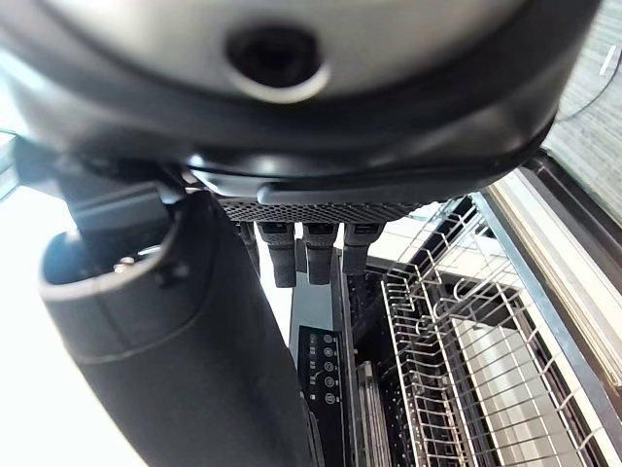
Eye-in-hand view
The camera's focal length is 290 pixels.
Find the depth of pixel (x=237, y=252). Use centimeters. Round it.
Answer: 6
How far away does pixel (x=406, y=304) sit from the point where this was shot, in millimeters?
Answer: 566
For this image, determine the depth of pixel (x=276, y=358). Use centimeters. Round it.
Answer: 7
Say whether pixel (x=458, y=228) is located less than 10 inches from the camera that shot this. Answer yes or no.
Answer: No
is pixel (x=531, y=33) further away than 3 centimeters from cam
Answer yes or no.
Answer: Yes
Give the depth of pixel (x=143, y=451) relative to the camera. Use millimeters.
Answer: 58
